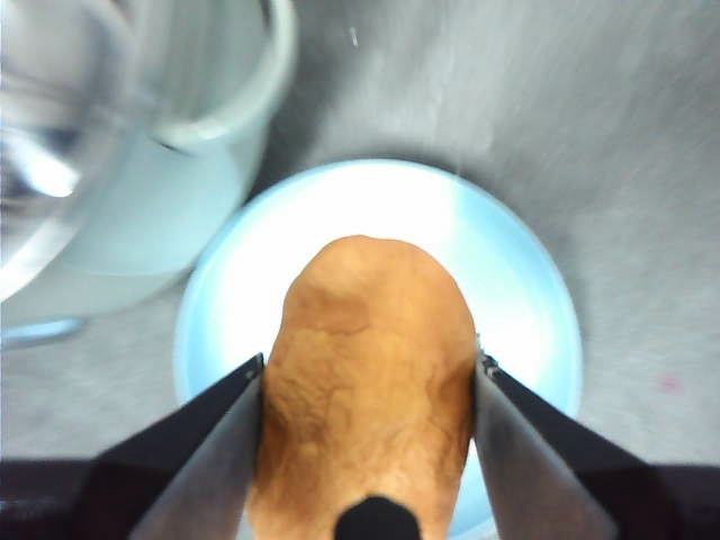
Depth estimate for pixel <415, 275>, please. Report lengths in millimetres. approximately 118 millimetres
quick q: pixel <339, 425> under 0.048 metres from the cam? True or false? false
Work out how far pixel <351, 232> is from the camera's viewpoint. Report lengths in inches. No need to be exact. approximately 11 inches
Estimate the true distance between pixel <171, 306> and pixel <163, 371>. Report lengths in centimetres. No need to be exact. approximately 4 centimetres
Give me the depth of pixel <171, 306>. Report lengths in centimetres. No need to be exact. approximately 29 centimetres
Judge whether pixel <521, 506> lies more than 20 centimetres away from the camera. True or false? false
